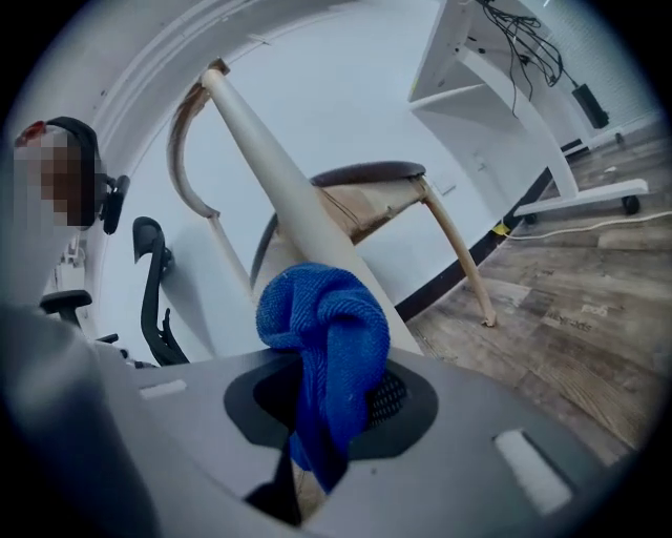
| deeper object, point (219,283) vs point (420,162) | point (219,283) |
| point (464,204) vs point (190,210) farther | point (190,210) |
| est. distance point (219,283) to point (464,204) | 44.8 in |
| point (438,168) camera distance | 20.6 in |
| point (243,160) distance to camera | 23.9 in |
